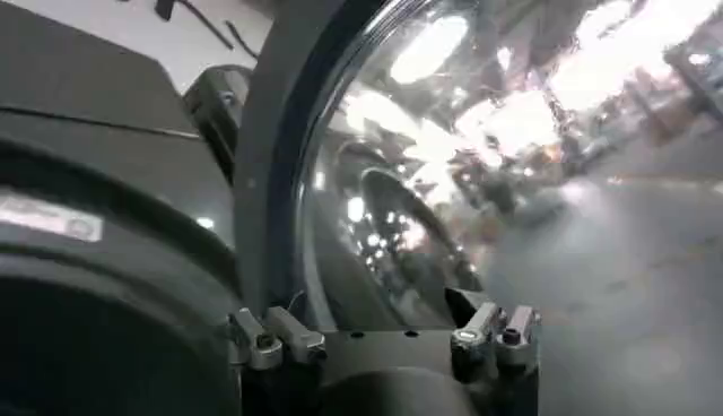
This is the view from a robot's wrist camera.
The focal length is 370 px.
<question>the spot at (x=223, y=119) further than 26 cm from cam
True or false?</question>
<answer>true</answer>
